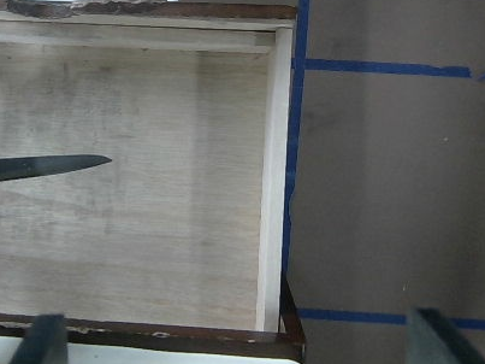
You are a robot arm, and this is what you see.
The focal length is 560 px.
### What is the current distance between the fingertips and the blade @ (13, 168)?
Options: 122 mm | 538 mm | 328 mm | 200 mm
200 mm

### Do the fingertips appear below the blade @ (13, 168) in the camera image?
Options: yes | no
yes

